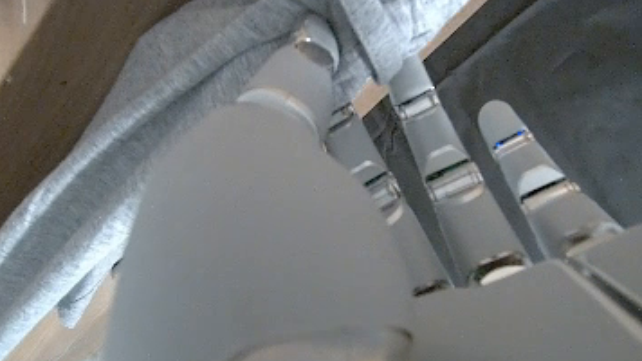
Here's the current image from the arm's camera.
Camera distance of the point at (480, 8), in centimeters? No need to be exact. About 70 centimeters from the camera.
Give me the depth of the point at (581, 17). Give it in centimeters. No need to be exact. Close to 65 centimeters.
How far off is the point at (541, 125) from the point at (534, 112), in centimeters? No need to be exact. They're about 2 centimeters apart.
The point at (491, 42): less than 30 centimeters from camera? no
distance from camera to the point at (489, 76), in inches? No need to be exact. Depth: 27 inches.
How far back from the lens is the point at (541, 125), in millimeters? 668 millimeters or so.
